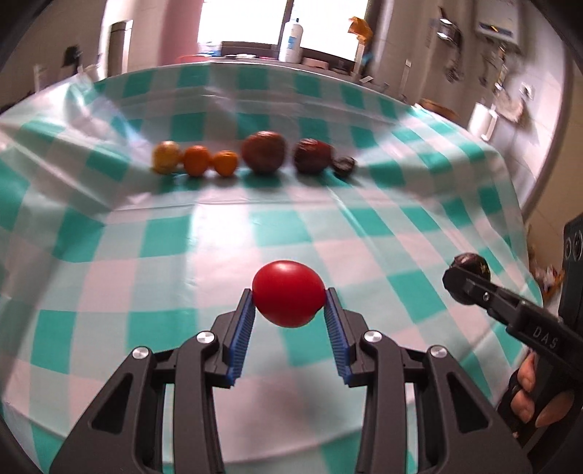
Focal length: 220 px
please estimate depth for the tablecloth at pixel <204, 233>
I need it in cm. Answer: 20.7
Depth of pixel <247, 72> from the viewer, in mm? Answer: 331
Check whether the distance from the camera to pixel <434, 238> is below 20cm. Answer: no
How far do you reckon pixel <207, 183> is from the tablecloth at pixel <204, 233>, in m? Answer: 0.102
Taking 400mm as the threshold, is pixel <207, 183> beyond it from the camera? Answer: no
